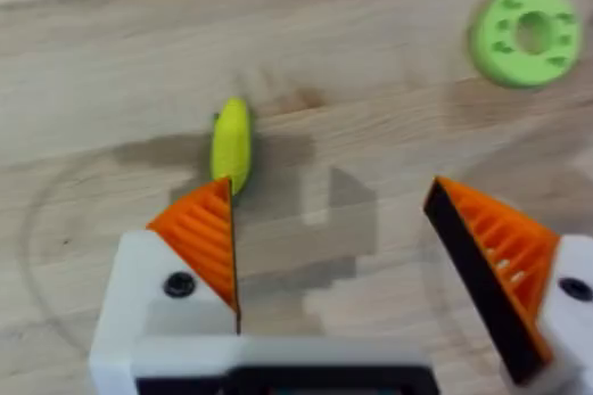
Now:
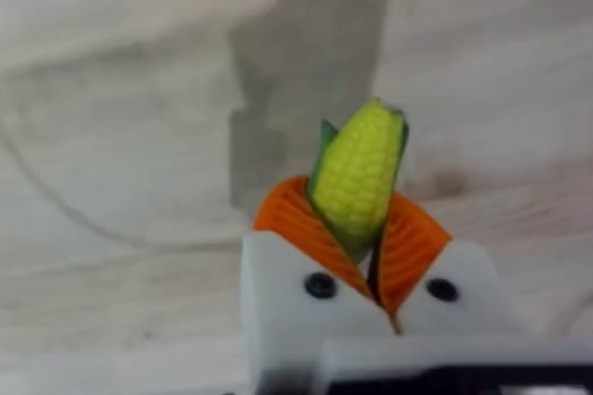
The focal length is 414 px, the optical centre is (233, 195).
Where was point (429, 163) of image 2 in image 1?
[294, 82]
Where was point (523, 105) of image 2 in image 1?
[350, 42]
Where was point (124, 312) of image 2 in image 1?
[47, 216]
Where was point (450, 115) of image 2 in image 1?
[303, 48]
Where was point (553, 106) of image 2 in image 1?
[370, 43]
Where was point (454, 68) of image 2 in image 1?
[300, 16]
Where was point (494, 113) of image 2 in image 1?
[332, 47]
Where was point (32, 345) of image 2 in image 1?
out of view
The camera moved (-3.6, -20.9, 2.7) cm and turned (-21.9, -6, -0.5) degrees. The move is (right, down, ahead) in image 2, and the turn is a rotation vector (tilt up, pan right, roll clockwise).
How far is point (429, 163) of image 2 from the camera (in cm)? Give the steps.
In image 1: (294, 82)
Lens distortion: small
Without the rotation = (294, 82) rotated by (21.9, 6, 0.5) degrees = (360, -124)
Shift in y = -124 − 163 = -287 px
Pixels from centre = -124 − 195 = -319 px
Depth = (focal length × move down − pixels from centre × move ahead) ÷ shift = (414 × (-20.9) − (-319) × 2.7) ÷ (-287) = (-8652.6 − (-861.3)) ÷ (-287) = -7791.3 ÷ (-287) = 27.1 cm
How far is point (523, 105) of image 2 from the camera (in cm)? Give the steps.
In image 1: (350, 42)
Lens distortion: small
Without the rotation = (350, 42) rotated by (21.9, 6, 0.5) degrees = (441, -192)
Shift in y = -192 − 105 = -297 px
Pixels from centre = -192 − 195 = -387 px
Depth = (focal length × move down − pixels from centre × move ahead) ÷ shift = (414 × (-20.9) − (-387) × 2.7) ÷ (-297) = (-8652.6 − (-1044.9)) ÷ (-297) = -7607.7 ÷ (-297) = 25.6 cm
